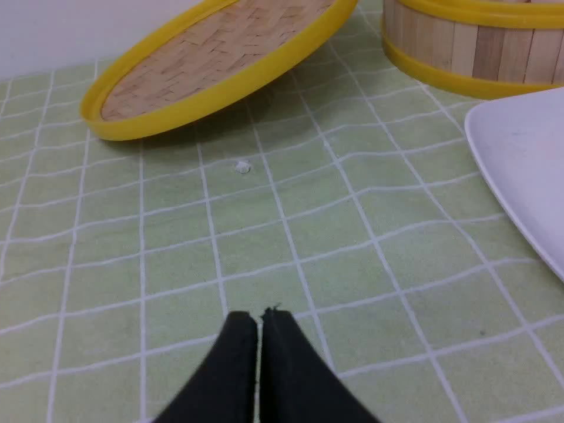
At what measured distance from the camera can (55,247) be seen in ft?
1.166

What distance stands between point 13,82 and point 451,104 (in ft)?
1.502

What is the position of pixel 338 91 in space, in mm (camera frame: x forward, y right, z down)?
(457, 48, -102)

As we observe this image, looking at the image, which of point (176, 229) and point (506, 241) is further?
point (176, 229)

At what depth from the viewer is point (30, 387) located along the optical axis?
0.274 m

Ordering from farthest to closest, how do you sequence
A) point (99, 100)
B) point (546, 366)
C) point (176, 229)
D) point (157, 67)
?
point (157, 67), point (99, 100), point (176, 229), point (546, 366)

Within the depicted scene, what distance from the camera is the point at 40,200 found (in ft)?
1.306

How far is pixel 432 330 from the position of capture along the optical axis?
10.68 inches

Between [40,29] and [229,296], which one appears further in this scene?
[40,29]

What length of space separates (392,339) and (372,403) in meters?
0.036

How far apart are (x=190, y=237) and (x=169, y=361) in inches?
3.67

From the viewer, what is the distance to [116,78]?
19.53 inches

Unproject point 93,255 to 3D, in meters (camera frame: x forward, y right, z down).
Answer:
(0.345, -0.125, 0.029)

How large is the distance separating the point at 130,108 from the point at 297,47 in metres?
0.175

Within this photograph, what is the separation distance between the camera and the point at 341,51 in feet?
1.682

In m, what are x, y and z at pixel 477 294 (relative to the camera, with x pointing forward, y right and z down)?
(0.283, 0.101, 0.043)

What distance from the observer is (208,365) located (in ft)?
0.291

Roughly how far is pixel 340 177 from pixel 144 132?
144 mm

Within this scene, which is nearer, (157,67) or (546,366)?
(546,366)

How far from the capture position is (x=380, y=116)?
1.381 ft

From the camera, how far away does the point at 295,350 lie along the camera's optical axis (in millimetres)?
95

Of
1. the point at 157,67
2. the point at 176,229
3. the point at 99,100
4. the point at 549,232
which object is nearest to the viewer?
the point at 549,232

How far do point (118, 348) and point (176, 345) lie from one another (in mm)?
33
